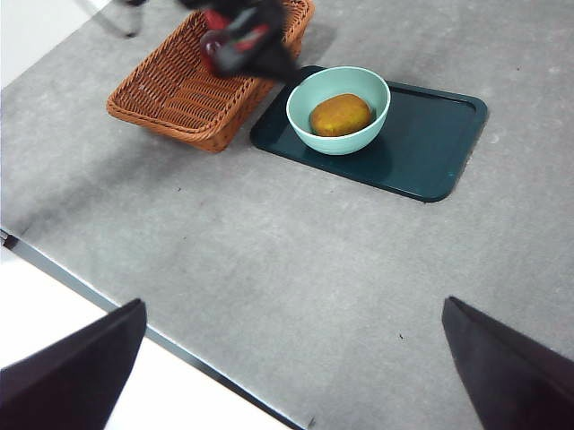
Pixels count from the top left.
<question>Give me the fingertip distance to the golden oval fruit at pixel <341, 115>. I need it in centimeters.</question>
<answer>37.7 cm</answer>
